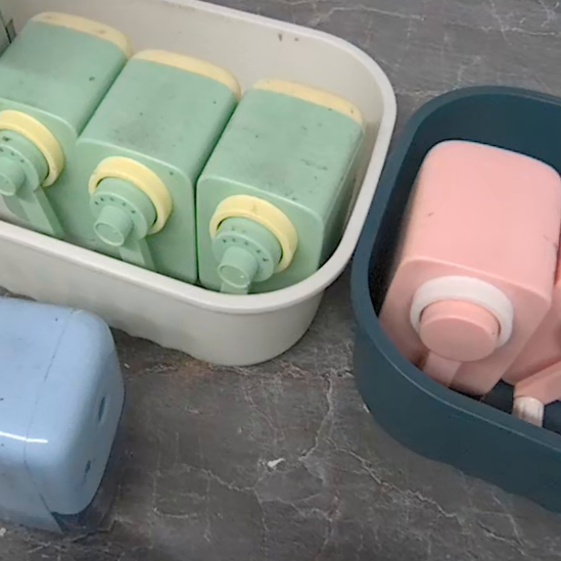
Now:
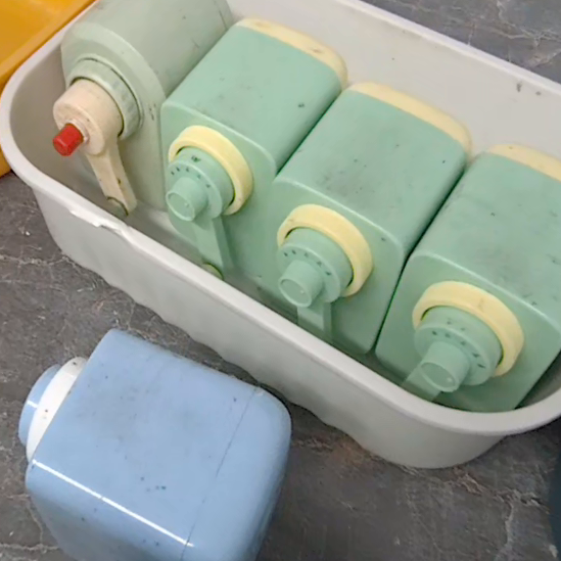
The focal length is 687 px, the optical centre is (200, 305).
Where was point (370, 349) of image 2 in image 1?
[194, 278]
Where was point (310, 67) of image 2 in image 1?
[96, 46]
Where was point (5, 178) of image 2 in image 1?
out of view
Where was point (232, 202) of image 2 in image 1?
[48, 173]
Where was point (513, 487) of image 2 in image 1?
[330, 366]
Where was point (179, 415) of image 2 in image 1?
[9, 341]
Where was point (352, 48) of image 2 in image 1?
[135, 26]
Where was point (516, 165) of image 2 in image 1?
[273, 94]
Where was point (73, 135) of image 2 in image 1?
out of view
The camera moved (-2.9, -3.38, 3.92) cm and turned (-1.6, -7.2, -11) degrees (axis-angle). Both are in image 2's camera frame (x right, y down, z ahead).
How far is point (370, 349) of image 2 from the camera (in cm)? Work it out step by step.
Same point in image 1: (194, 278)
Lens distortion: small
Without the rotation = (194, 278) rotated by (1.6, 7.2, 11) degrees = (287, 266)
Parallax in x = 287 - 370 = -83 px
Pixels from centre = 287 - 200 = 87 px
Depth = (focal length * move right - pixels from centre * move ahead) / parallax = (687 * (-2.9) - 87 * 3.92) / (-83) = (-1992.3 - 341.04) / (-83) = -2333.34 / (-83) = 28.1 cm
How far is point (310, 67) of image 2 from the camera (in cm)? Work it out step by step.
Same point in image 1: (96, 46)
Lens distortion: small, but non-square pixels can throw off triangulation
Depth ≈ 27.2 cm
